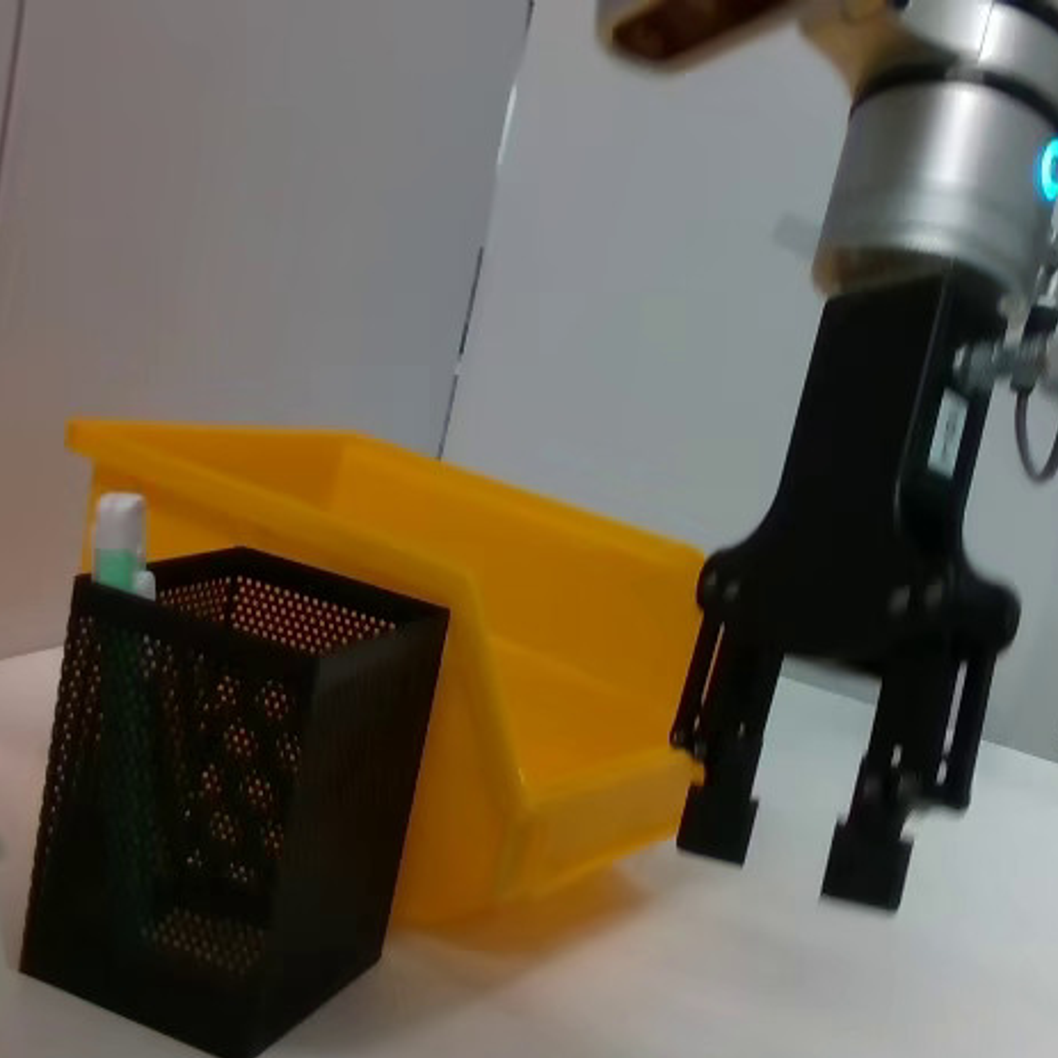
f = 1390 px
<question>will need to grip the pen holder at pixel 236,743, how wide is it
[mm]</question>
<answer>About 96 millimetres.</answer>
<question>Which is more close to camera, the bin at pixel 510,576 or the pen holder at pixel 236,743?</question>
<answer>The pen holder is the nearer one.</answer>
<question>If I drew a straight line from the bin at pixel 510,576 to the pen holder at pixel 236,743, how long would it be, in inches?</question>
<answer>It comes to 8.4 inches.</answer>
